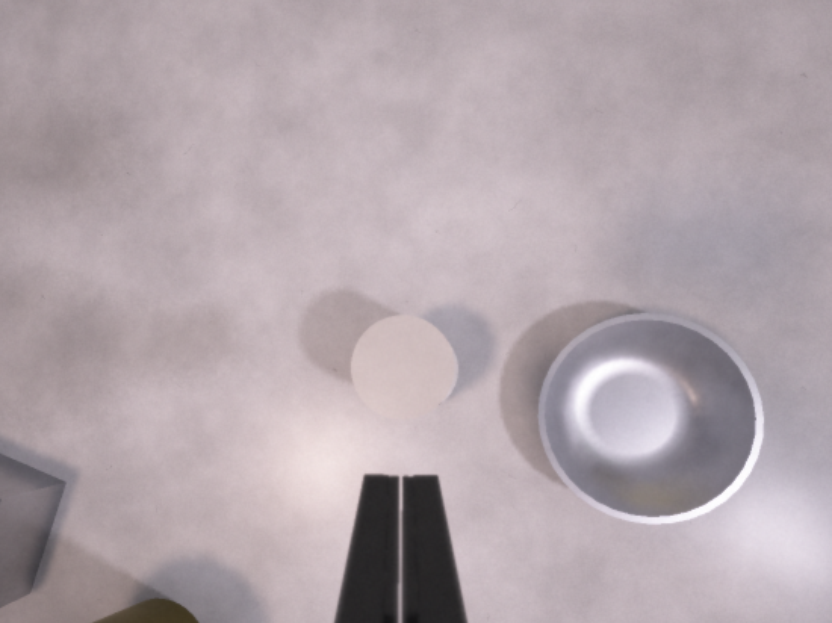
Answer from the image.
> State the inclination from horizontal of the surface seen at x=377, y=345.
0 deg.
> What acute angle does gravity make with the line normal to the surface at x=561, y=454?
53 deg.
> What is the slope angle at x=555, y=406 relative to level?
51 deg.
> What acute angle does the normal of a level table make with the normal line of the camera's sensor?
10 deg.
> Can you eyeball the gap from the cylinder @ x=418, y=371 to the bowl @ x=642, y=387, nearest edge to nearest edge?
4 cm.
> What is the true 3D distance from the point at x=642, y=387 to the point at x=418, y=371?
12 cm.
